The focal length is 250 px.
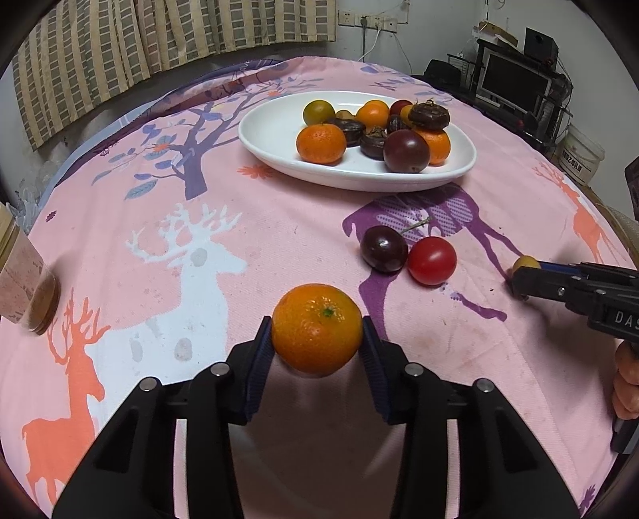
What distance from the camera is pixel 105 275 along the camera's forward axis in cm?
14.3

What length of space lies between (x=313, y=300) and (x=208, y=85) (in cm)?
51.6

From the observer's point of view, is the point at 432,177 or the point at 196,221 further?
the point at 196,221

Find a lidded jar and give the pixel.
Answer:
(24, 280)

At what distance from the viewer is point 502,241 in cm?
16.2

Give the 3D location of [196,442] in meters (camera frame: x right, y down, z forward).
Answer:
(-0.031, 0.046, 0.045)

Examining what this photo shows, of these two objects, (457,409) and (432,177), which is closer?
(457,409)

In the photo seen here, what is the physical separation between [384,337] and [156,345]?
130mm

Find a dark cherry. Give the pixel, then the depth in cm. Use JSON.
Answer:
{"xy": [383, 248], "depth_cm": 13.2}

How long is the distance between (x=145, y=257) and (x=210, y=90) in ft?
1.439

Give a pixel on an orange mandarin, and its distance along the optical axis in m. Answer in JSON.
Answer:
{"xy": [318, 319], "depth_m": 0.097}

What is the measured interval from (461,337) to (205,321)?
146mm

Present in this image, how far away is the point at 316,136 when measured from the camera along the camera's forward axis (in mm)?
184

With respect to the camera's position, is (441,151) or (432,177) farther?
(441,151)

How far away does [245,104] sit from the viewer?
0.347 meters

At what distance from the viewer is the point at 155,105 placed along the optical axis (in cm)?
32.7

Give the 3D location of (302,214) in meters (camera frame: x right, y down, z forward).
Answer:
(-0.010, -0.035, 0.174)

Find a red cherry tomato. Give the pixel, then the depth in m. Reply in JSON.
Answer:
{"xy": [432, 260], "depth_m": 0.126}

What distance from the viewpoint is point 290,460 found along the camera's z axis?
0.277 ft

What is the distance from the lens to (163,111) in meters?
0.347

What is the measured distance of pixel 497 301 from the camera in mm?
131

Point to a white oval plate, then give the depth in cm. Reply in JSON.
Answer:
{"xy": [272, 132], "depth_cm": 24.5}
